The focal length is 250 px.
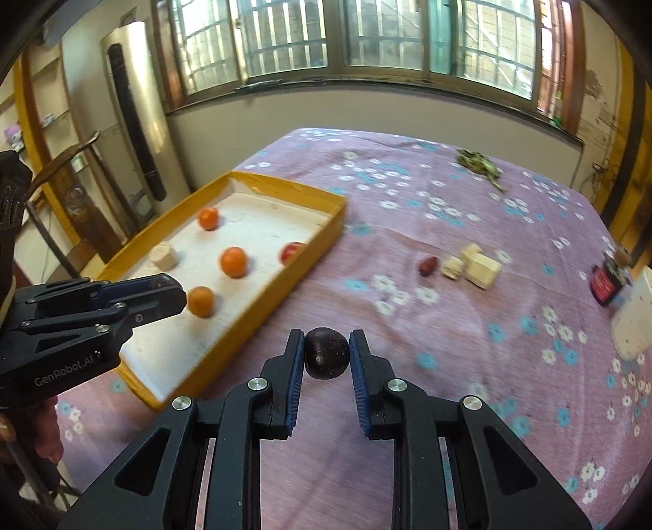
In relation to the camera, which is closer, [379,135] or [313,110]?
[379,135]

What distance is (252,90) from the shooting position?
1.15 m

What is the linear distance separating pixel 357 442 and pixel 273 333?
4.94 inches

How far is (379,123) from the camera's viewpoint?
3.584 feet

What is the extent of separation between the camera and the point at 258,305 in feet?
0.71

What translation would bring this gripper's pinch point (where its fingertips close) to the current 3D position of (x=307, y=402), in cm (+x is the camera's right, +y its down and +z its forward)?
(-1.4, 6.9, 5.3)

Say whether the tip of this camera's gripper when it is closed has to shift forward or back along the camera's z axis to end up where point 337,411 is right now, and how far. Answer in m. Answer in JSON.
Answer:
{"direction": "forward", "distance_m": 0.046}

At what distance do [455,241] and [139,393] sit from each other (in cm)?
37.9

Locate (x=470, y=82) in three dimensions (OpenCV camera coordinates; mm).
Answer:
(724, -934, 806)

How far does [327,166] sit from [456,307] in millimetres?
359

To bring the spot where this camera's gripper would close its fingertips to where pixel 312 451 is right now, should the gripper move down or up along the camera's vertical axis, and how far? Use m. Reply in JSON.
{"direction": "down", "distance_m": 0.099}

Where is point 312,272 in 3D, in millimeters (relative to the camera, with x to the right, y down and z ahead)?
(-13, 0, 278)

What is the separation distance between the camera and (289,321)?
238 millimetres

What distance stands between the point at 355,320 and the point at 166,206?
1966mm

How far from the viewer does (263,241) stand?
31.8 centimetres

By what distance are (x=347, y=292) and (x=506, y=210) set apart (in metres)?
0.33

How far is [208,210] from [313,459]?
0.33 meters

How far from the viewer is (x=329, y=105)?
1.11 m

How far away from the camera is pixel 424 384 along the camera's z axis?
183 mm

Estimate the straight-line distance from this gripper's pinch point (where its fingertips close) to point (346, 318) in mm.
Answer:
108

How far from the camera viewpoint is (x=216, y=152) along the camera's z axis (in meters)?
1.57

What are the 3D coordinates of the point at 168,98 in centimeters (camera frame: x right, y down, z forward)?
(-120.5, -134.4, 130.6)

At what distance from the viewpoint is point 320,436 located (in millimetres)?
163

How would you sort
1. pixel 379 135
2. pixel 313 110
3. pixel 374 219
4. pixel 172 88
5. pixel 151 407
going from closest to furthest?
1. pixel 151 407
2. pixel 374 219
3. pixel 379 135
4. pixel 313 110
5. pixel 172 88

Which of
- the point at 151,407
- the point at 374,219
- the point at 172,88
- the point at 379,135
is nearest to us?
the point at 151,407

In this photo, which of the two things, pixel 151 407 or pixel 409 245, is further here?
pixel 409 245
